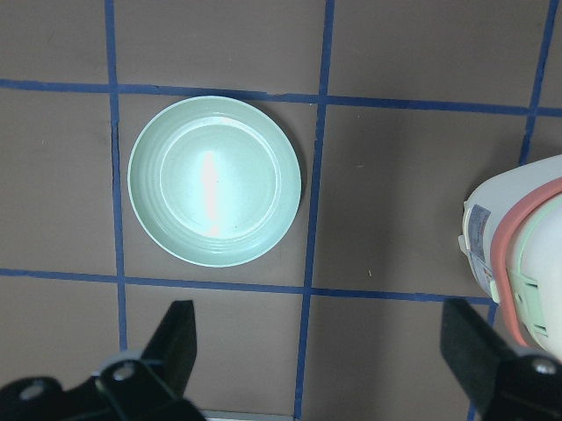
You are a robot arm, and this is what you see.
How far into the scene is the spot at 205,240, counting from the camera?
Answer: 50.0 centimetres.
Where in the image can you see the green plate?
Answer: 215,180
